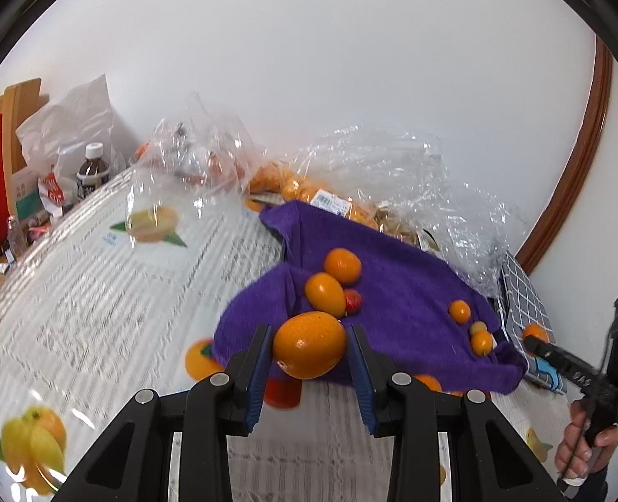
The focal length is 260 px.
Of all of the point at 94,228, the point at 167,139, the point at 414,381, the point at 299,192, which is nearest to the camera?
the point at 414,381

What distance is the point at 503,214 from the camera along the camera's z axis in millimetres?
309

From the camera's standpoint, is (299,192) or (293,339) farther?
(299,192)

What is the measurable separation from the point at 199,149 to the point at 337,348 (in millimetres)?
282

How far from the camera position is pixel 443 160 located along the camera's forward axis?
47.3cm

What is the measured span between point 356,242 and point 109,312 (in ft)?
0.98

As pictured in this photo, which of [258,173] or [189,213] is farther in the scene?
[258,173]

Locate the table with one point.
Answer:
[105,309]

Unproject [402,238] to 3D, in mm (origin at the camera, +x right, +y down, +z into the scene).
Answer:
(153, -21, 399)

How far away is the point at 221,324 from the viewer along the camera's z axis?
0.16 meters

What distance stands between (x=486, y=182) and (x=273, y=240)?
0.53 meters

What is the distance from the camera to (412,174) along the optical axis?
1.427 ft

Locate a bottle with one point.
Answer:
(91,175)

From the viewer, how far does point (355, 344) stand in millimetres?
99

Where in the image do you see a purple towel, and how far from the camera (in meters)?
(401, 285), 0.326 meters

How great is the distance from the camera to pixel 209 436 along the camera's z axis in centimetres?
4.9

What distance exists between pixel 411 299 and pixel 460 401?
10.10 inches

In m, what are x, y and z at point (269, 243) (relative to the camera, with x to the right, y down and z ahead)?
(-0.046, -0.009, 0.294)

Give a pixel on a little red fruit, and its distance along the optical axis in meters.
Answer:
(354,300), 0.233 meters

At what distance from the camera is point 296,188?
0.40 m

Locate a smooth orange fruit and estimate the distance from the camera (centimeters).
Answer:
[309,346], 10.7 centimeters

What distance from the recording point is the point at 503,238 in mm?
356
